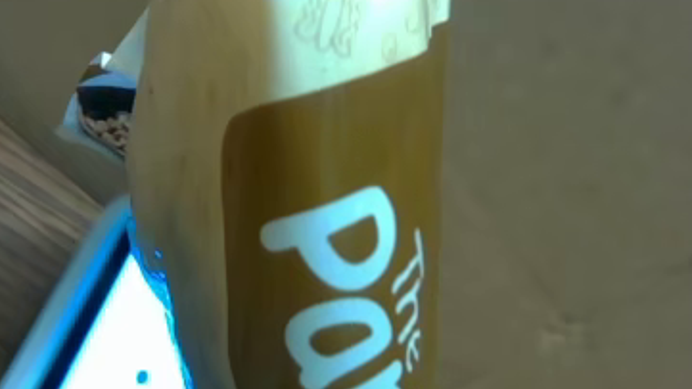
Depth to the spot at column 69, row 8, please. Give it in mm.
Depth: 262 mm.
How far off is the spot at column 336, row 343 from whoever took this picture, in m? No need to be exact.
It's about 0.06 m away.
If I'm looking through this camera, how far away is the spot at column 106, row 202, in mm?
The camera is 287 mm from the spot at column 106, row 202.
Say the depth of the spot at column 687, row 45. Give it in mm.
Depth: 199 mm.
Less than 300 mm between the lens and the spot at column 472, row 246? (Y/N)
Y
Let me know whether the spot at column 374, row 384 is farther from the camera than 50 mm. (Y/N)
Y
